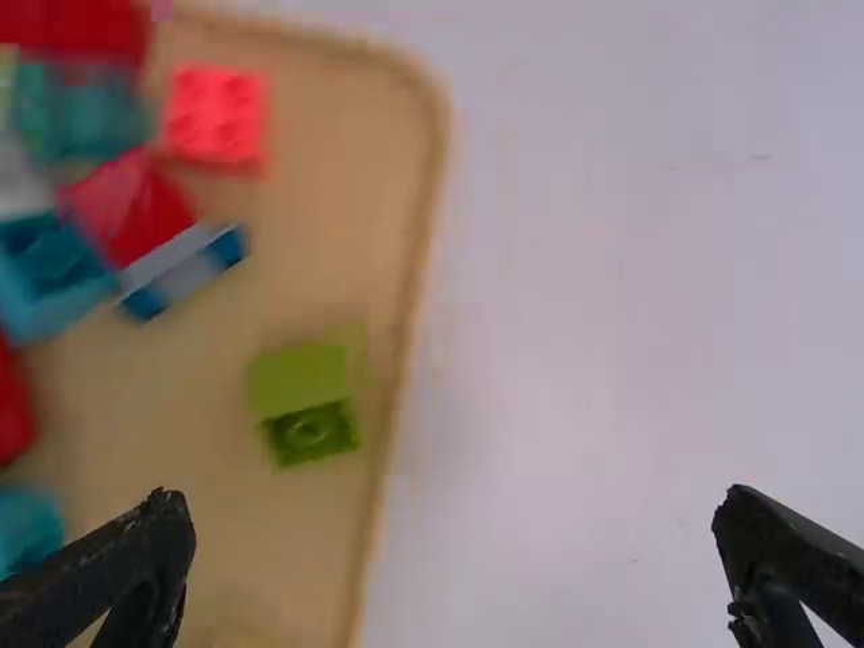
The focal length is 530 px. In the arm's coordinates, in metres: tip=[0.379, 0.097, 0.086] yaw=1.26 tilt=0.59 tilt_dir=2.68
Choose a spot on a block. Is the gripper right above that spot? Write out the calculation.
Block: pixel (213, 115)
Where the gripper would land: (418, 452)
Error right in the picture ≈ -0.074 m
Error up in the picture ≈ 0.123 m
Picture right, in the arm's axes = (cos(yaw), sin(yaw)) = (cos(1.26), sin(1.26)) = (0.306, 0.952)
Picture up, in the arm's axes = (-sin(yaw), cos(yaw)) = (-0.952, 0.306)
Move = error right × picture right + error up × picture up = -0.074 × (0.306, 0.952) + 0.123 × (-0.952, 0.306) = (-0.140, -0.033) m
Target = tip + move = (0.379, 0.097) + (-0.140, -0.033) = (0.239, 0.064) m
Distance to move = √((-0.140)² + (-0.033)²) = 0.144 m
Lined up (within 0.02 m)? 0.144 ≥ 0.02, so no
